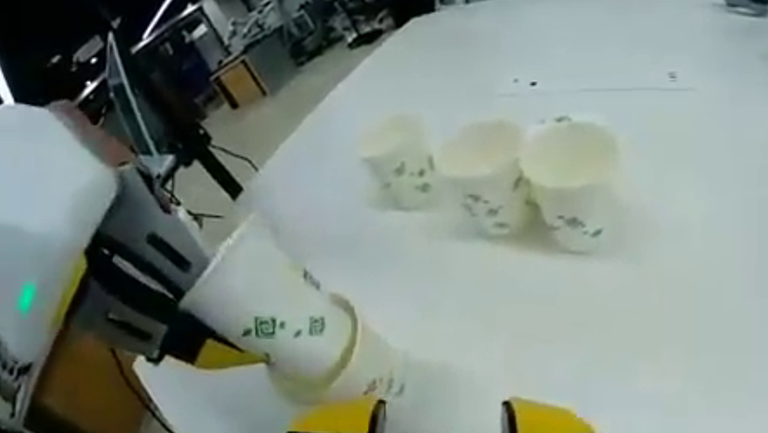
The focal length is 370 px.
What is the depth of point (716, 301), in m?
0.201
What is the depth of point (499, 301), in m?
0.276
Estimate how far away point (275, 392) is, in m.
0.290
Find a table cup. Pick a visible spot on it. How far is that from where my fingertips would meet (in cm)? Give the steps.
Where the fingertips would meet: pixel (470, 371), depth ≈ 12.8 cm
Table cup: pixel (397, 159), depth ≈ 33.8 cm
Ahead = object depth - fingertip depth = 33.8 - 12.8 = 21.0 cm
Right of the fingertips ≈ -5.1 cm
Down from the fingertips ≈ -11.5 cm
Distance = sqrt(ahead^2 + right^2 + down^2) = sqrt(21.0^2 + (-5.1)^2 + (-11.5)^2) = 24.5 cm
